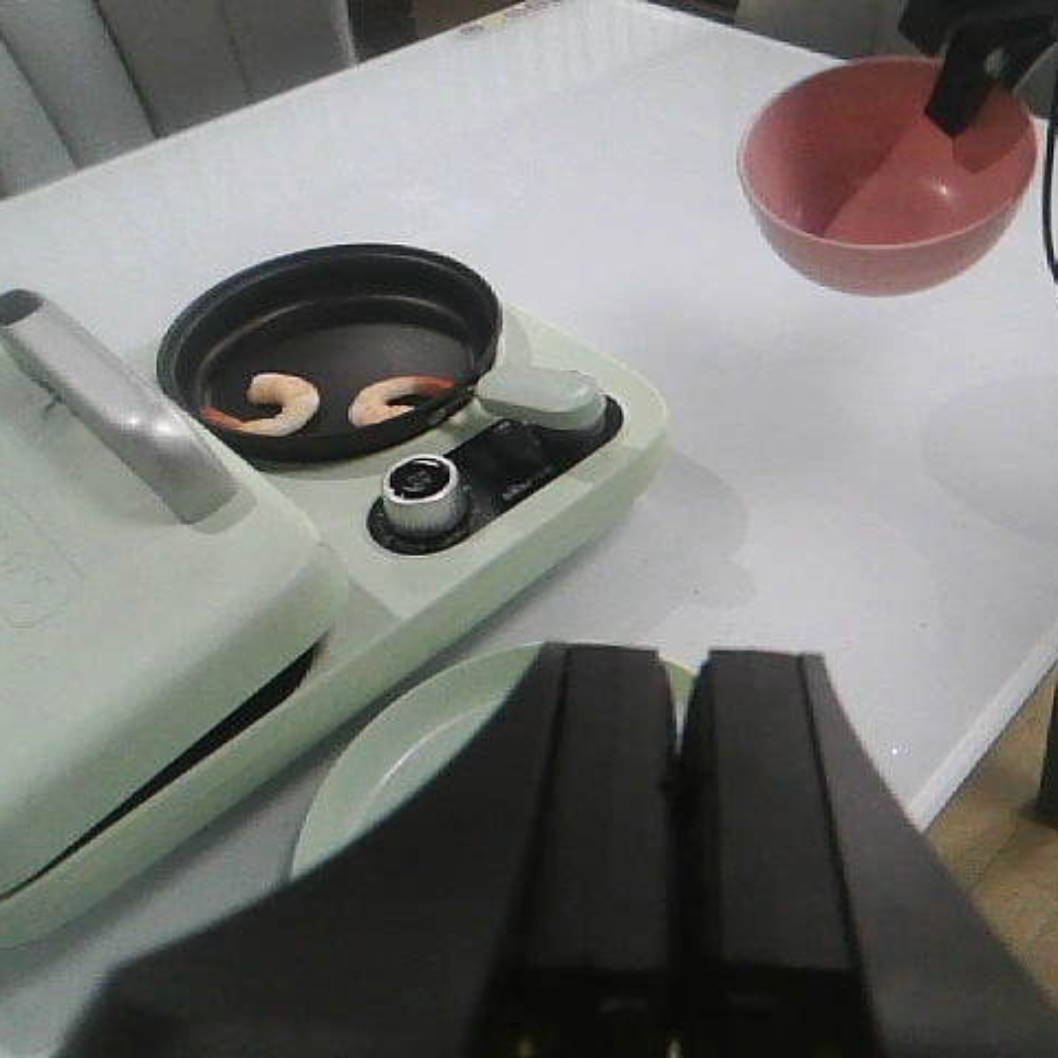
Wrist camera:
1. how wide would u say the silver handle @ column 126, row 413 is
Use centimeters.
2.3
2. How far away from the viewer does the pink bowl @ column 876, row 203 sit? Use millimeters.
534
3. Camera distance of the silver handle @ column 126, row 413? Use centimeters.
38.1
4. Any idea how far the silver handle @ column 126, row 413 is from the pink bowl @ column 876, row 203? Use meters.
0.346
